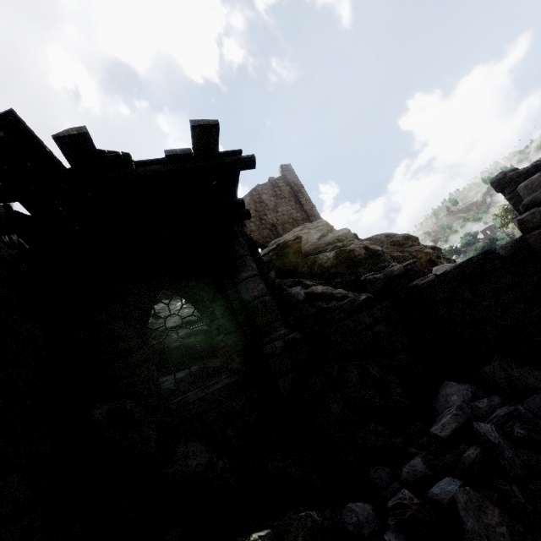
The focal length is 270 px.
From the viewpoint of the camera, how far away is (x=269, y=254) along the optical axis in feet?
53.3

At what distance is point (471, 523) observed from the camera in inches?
115

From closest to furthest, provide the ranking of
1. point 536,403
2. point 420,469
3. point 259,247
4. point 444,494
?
point 444,494 → point 420,469 → point 536,403 → point 259,247

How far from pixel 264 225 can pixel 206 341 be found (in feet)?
56.9

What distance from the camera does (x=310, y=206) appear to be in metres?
27.2

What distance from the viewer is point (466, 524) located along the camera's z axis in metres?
2.95

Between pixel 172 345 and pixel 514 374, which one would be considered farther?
pixel 172 345

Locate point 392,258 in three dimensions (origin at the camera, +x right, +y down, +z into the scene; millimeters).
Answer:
(7303, -733, 16172)

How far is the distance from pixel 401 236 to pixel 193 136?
16.3m

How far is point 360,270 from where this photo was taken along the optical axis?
13305 millimetres

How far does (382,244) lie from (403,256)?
1.53m

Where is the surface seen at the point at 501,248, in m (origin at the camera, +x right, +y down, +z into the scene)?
(4.64, -0.43, 5.43)

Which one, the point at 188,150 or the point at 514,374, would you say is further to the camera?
the point at 514,374

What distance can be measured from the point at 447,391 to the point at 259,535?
18.0 feet

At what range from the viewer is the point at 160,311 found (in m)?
11.0

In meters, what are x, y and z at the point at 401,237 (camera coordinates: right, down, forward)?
(8.26, -2.10, 17.00)

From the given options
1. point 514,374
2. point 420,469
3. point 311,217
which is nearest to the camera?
point 420,469

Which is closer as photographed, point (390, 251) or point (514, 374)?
point (514, 374)

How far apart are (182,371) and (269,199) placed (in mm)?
21165

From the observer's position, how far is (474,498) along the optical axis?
119 inches

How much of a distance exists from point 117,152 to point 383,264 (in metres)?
12.4

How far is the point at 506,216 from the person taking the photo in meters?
27.6

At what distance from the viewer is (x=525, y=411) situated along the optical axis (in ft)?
15.0
